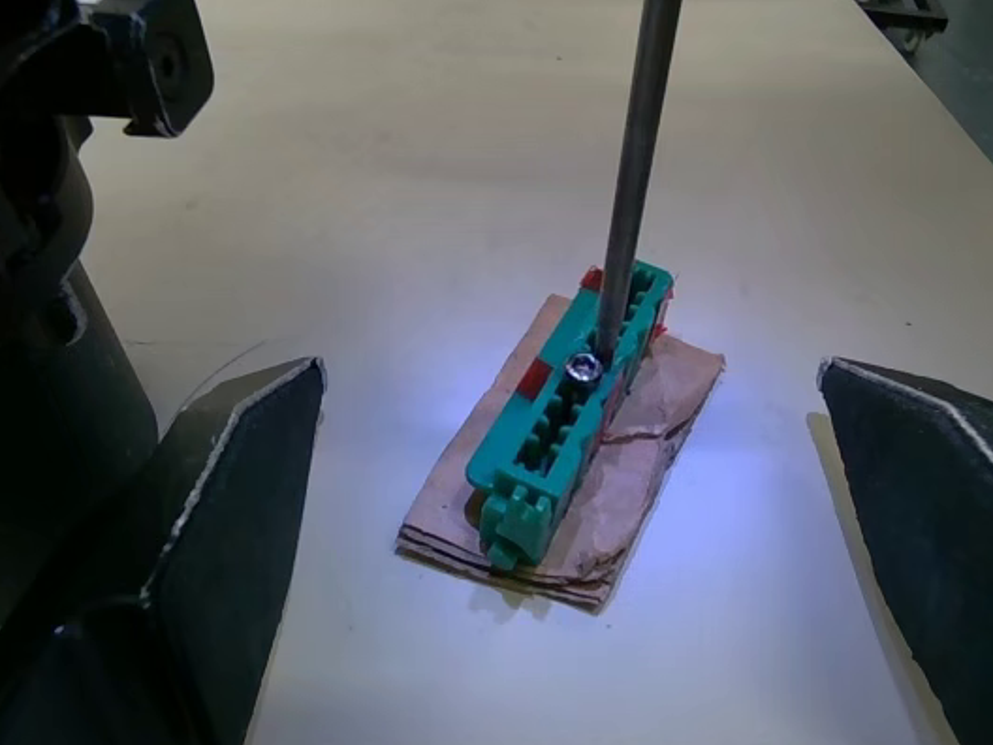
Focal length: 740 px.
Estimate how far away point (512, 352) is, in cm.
11.4
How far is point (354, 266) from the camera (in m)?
0.126
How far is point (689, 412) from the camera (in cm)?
10.4
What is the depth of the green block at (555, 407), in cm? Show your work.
Real span ≈ 1.2 cm
Edge pixels: (519, 388), (602, 431)
Span in pixels = √((602 − 519)² + (431 − 388)²) = 93 px
Depth = focal length × real span / span in pixels = 740 × 1.2 / 93 = 9.5 cm
